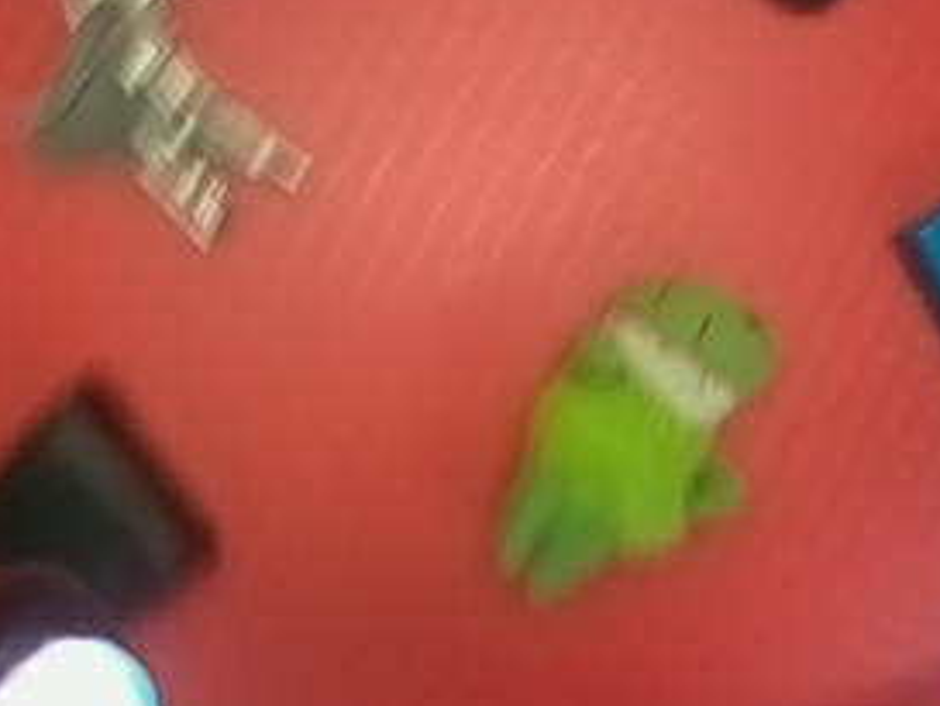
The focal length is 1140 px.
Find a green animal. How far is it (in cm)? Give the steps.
Position in the image: (624, 470)
Edge pixels: (605, 566), (690, 282)
Size in pixels = √((690 - 605)² + (566 - 282)²) = 296 px
True size ≈ 6.2 cm
Distance from the camera = focal length · true size / size in pixels = 1140 · 6.2 / 296 = 23.9 cm
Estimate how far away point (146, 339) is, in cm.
25.3
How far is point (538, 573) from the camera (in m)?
0.238
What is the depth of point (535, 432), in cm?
24.0
